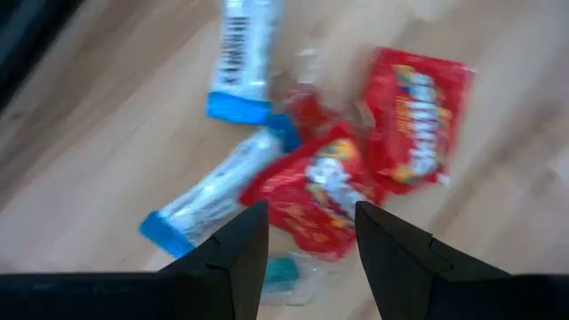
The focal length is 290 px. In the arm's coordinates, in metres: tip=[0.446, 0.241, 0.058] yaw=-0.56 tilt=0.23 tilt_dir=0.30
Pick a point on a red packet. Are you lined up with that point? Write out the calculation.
Red packet: pixel (313, 185)
Spot straight below the gripper: (298, 191)
Error right in the picture: about 0.007 m
Error up in the picture: about 0.002 m
Picture right, in the arm's axes = (cos(yaw), sin(yaw)) = (cos(-0.56), sin(-0.56)) = (0.847, -0.531)
Picture up, in the arm's axes = (-sin(yaw), cos(yaw)) = (0.531, 0.847)
Move = error right * picture right + error up * picture up = 0.007 * (0.847, -0.531) + 0.002 * (0.531, 0.847) = (0.007, -0.002) m
Goal = tip + move = (0.446, 0.241) + (0.007, -0.002) = (0.453, 0.239) m
Length of the move = sqrt(0.007^2 + (-0.002)^2) = 0.007 m
Lined up (within 0.02 m)? 0.007 < 0.02, so yes
